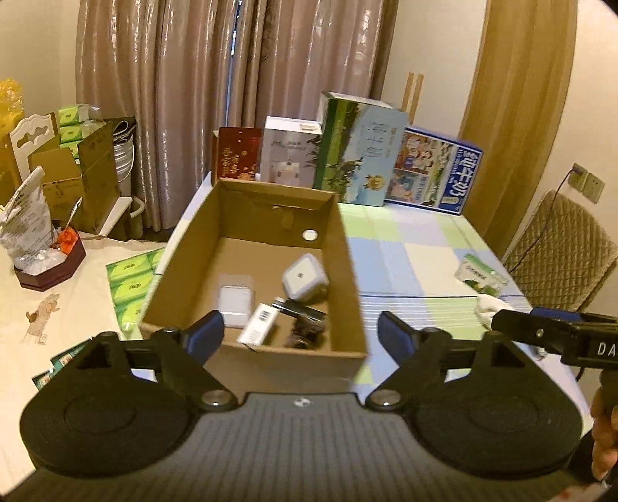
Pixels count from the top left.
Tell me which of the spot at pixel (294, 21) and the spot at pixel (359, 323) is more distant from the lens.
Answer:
The spot at pixel (294, 21)
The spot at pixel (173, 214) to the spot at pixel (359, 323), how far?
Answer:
1731 mm
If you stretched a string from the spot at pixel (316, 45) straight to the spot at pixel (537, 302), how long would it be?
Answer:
1563 mm
